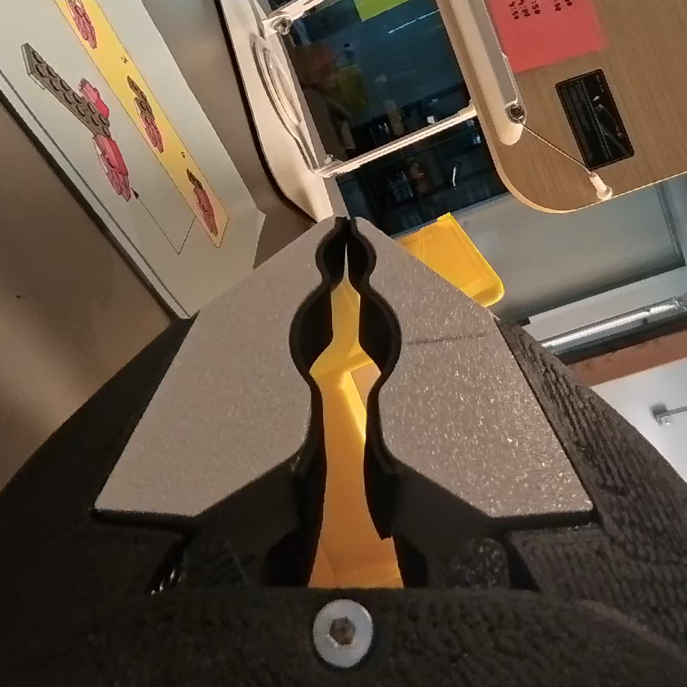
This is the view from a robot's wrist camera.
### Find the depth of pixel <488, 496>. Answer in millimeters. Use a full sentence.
The estimated depth of pixel <488, 496> from the camera is 70 millimetres.

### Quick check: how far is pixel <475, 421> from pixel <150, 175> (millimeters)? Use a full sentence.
The direct distance between pixel <475, 421> and pixel <150, 175> works out to 154 millimetres.

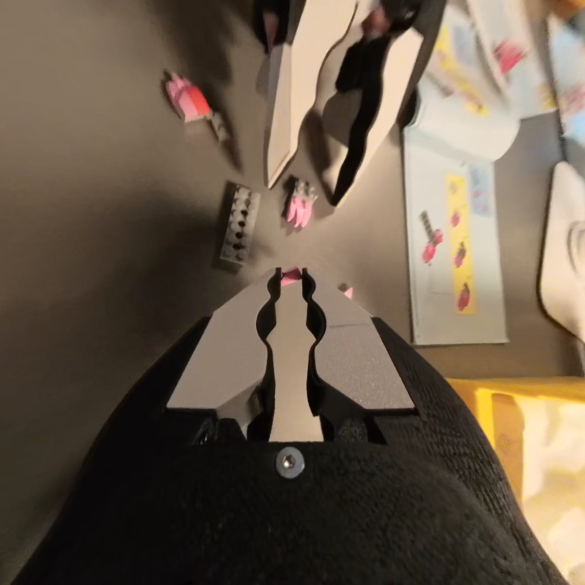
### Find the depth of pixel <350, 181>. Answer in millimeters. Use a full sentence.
The estimated depth of pixel <350, 181> from the camera is 171 millimetres.

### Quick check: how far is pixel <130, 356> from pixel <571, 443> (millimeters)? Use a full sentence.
The direct distance between pixel <130, 356> and pixel <571, 443> works out to 277 millimetres.

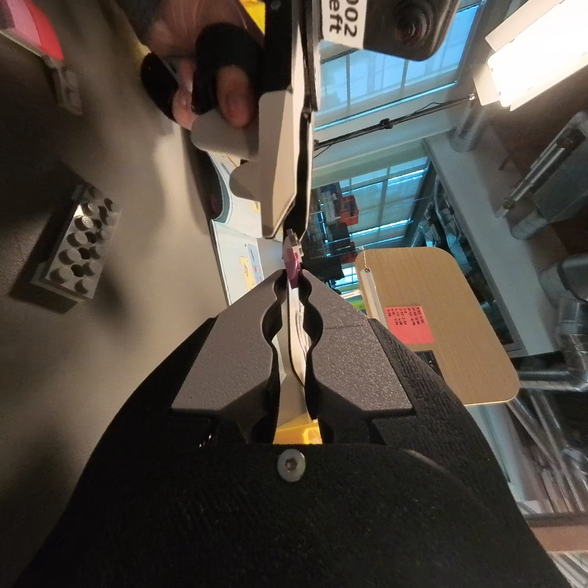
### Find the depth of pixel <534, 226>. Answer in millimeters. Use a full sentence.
The estimated depth of pixel <534, 226> from the camera is 2416 millimetres.

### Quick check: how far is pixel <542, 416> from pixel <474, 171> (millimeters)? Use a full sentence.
The direct distance between pixel <542, 416> and pixel <474, 171> works out to 2867 millimetres.

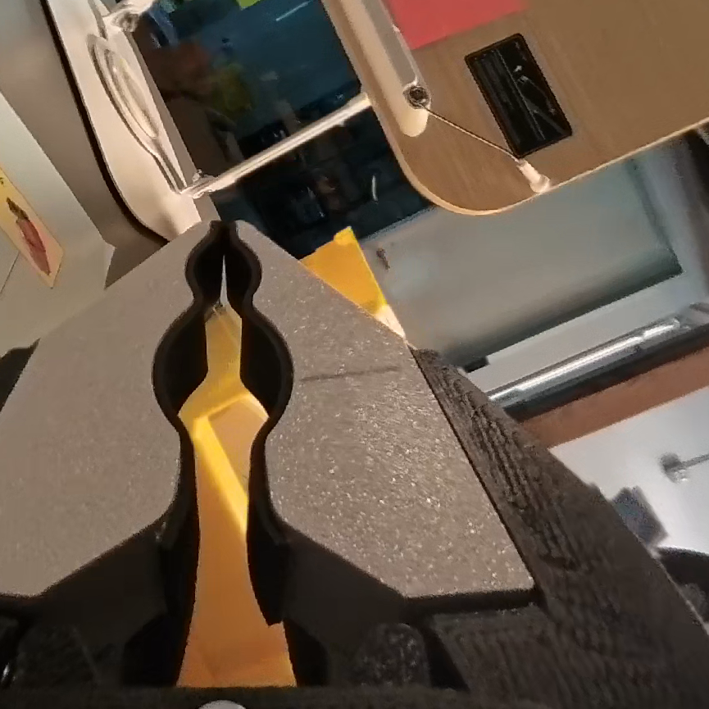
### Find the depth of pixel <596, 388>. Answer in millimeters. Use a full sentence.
The estimated depth of pixel <596, 388> from the camera is 2962 millimetres.

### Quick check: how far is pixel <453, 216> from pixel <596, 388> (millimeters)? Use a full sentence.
The direct distance between pixel <453, 216> and pixel <596, 388> works out to 1551 millimetres.

